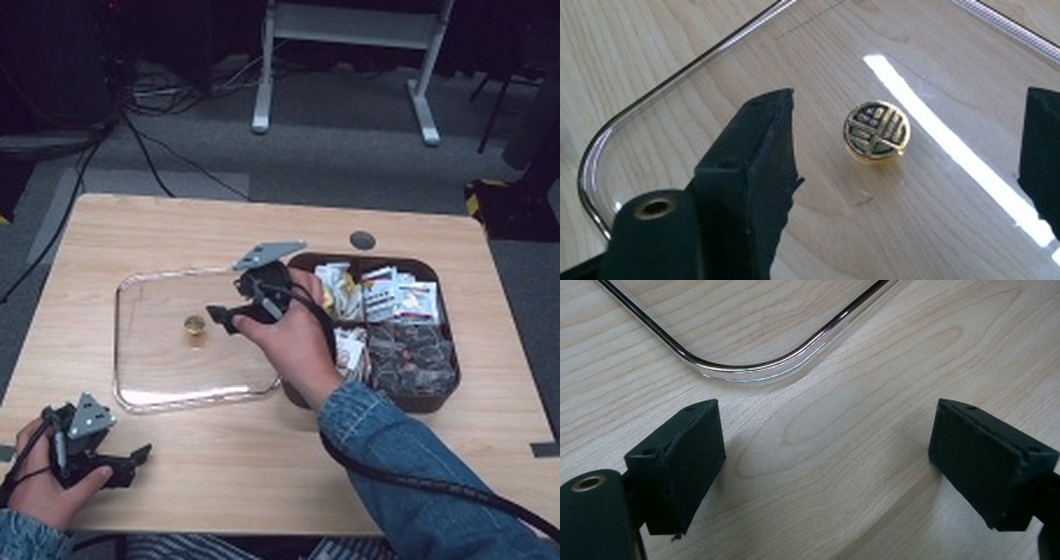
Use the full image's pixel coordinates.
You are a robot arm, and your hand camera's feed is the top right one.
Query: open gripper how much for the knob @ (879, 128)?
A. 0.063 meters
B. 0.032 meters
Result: B
